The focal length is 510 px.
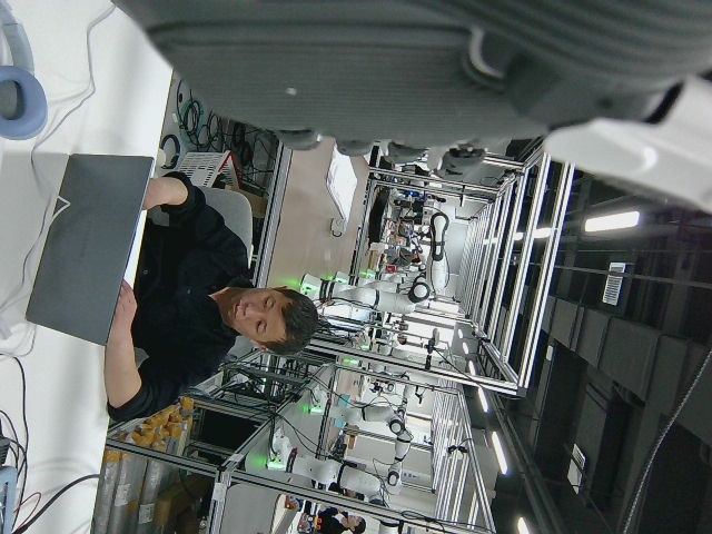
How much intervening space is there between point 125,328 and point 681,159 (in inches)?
41.75

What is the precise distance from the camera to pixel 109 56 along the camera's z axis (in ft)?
3.089

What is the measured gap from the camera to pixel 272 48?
0.086 metres

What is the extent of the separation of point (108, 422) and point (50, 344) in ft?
0.823

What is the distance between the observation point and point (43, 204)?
0.879m

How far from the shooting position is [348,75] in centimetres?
9.0

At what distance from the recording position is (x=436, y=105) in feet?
0.317

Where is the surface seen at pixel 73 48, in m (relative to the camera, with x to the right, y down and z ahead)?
(-0.487, -0.371, 0.879)

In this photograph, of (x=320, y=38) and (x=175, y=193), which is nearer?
(x=320, y=38)

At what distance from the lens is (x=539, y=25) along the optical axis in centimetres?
7.2

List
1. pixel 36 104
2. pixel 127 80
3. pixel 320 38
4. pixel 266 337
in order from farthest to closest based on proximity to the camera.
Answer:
pixel 266 337, pixel 127 80, pixel 36 104, pixel 320 38

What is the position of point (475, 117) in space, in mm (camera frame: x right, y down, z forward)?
(23, -28, 99)

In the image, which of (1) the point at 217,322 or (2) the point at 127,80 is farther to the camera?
(1) the point at 217,322

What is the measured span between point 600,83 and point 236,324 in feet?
4.013

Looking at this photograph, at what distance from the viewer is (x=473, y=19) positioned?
0.247 feet

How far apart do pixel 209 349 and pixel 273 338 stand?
0.167 m

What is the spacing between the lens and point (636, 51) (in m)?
0.070

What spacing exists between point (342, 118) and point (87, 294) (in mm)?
897

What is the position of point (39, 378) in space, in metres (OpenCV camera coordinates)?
(-0.579, 0.208, 0.934)

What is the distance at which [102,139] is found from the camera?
0.959 metres

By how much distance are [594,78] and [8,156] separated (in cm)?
95.5

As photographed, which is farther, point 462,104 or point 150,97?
point 150,97

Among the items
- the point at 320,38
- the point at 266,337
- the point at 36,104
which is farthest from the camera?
the point at 266,337
